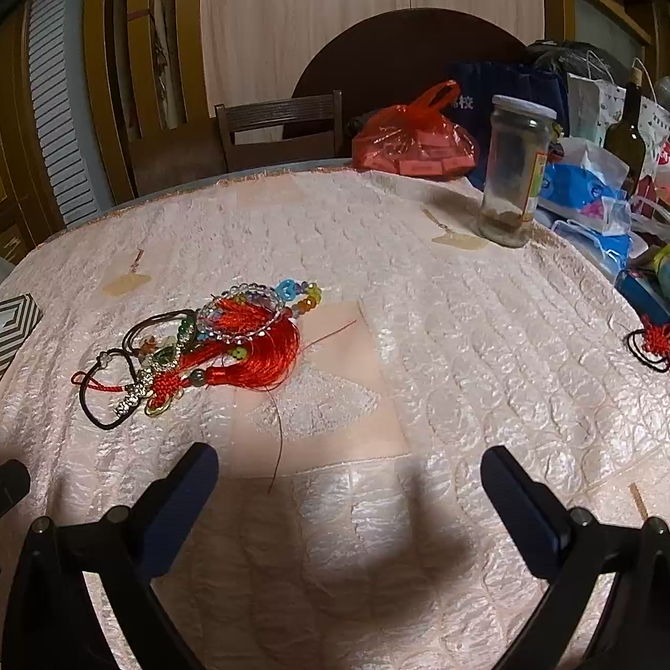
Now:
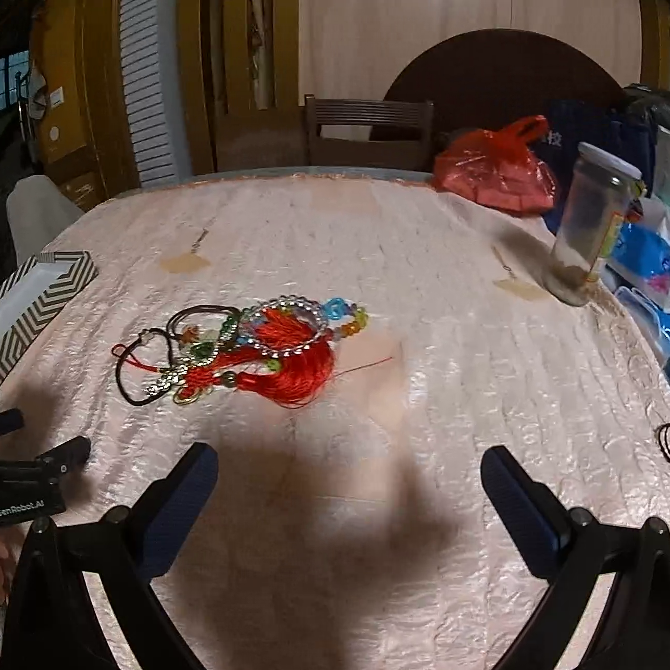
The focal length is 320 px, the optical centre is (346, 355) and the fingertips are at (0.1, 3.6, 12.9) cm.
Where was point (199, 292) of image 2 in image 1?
[148, 306]
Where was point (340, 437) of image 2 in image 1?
[324, 404]
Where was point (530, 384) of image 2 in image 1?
[493, 320]
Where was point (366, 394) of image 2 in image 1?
[338, 359]
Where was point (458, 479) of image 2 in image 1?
[452, 418]
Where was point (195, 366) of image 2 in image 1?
[160, 373]
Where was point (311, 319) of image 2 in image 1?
[267, 301]
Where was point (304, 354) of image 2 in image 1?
[268, 334]
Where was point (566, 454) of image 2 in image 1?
[546, 375]
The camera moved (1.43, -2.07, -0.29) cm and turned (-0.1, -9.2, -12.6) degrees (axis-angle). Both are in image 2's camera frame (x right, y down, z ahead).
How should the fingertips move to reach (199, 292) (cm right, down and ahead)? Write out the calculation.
In image 1: (148, 306)
Lens distortion: too large to triangulate
Estimated depth ~ 28.9 cm
Right of the camera ~ -14.6 cm
Down from the camera ~ -6.3 cm
From the fingertips = (right, down, depth) - fingertips = (-14.6, -6.3, 28.9) - (0.1, 3.6, 12.9) = (-14.7, -9.9, 16.0) cm
Between the fingers? no
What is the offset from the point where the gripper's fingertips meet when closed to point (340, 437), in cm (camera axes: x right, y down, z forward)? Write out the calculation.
In image 1: (324, 404)
Lens distortion: small
Without the rotation = (324, 404) rotated by (0.1, 9.2, 12.6) degrees = (365, 403)
Shift in y = 403 - 437 = -34 px
Pixels from centre = 403 - 355 = 48 px
Depth = (focal length * move down - pixels from centre * move ahead) / shift = (320 * (-2.07) - 48 * (-0.29)) / (-34) = (-662.4 - (-13.92)) / (-34) = -648.48 / (-34) = 19.1 cm
Right of the camera = (x - centre x) * depth / focal length = (340 - 346) * 19.1 / 320 = -0.4 cm
Down from the camera = (y - centre y) * depth / focal length = (437 - 355) * 19.1 / 320 = 4.9 cm
From the fingertips = (right, down, depth) - fingertips = (-0.4, 4.9, 19.1) - (0.1, 3.6, 12.9) = (-0.5, 1.3, 6.2) cm
Between the fingers? no
